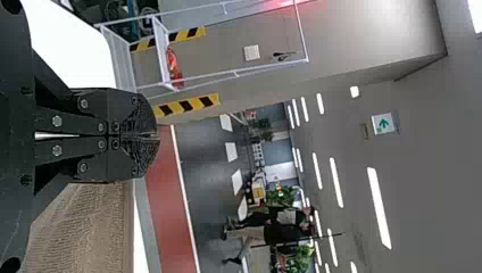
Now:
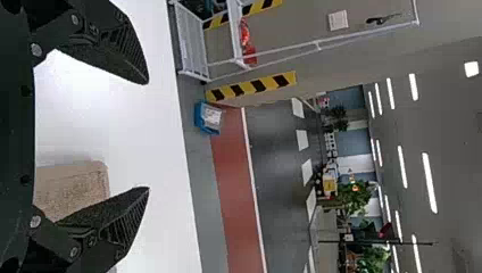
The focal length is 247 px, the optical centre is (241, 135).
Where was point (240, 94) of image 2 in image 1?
[169, 114]
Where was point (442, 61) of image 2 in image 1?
[330, 87]
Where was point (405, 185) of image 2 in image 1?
[320, 187]
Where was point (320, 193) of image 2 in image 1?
[250, 201]
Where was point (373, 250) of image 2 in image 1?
[299, 248]
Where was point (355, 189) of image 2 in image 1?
[280, 194]
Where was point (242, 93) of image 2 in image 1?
[171, 113]
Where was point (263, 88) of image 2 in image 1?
[190, 107]
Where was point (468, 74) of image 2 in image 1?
[353, 95]
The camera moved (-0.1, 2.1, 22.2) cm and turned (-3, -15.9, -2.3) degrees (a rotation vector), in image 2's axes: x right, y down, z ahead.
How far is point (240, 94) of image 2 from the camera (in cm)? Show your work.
In image 1: (169, 114)
Lens distortion: small
Without the rotation = (169, 114) rotated by (3, 15.9, 2.3) degrees = (240, 100)
Parallax in y = 100 - 94 = 6 px, too small to triangulate
Depth ≈ 209.5 cm
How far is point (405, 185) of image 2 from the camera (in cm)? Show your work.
In image 1: (320, 187)
Lens distortion: small
Without the rotation = (320, 187) rotated by (3, 15.9, 2.3) degrees = (402, 185)
Parallax in x = 402 - 405 = -3 px, too small to triangulate
Depth ≈ 725.0 cm
